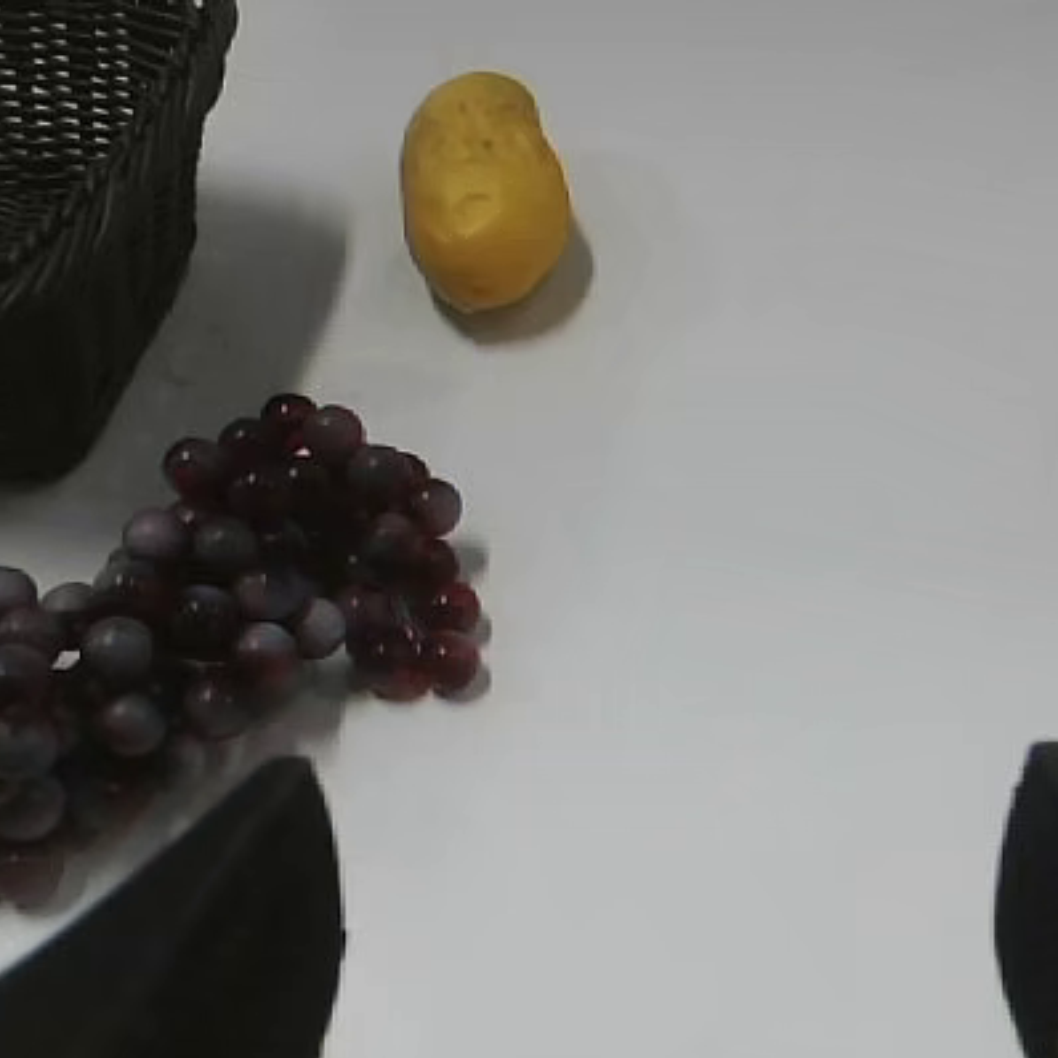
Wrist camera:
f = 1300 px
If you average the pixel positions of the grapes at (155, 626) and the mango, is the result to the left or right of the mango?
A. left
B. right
A

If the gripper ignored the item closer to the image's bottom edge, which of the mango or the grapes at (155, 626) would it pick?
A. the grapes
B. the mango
B

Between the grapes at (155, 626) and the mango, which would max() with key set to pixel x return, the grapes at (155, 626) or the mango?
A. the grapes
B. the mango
B

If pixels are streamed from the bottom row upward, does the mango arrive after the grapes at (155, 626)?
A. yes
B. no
A

